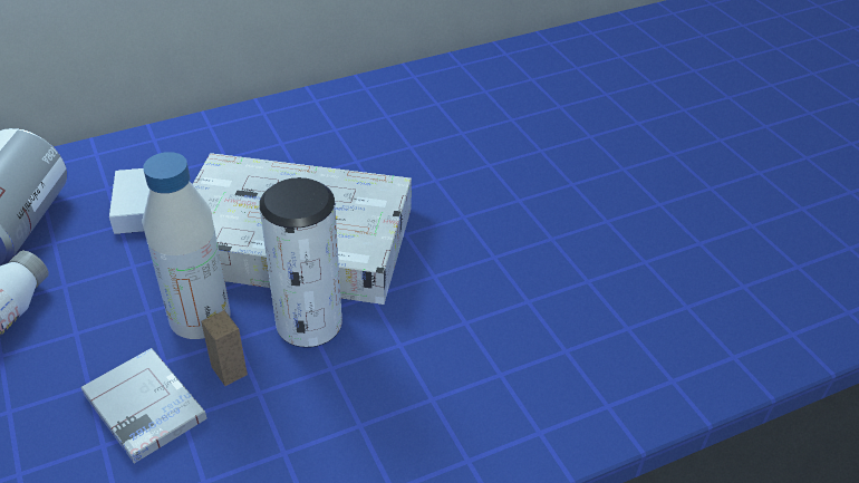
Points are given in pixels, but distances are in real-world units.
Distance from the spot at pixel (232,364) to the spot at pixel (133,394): 75 millimeters
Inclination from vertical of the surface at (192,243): 0 degrees
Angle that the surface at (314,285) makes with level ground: 90 degrees
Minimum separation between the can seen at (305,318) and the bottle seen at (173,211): 39 millimeters
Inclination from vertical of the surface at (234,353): 0 degrees
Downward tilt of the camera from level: 43 degrees
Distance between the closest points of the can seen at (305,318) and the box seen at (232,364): 39 millimeters
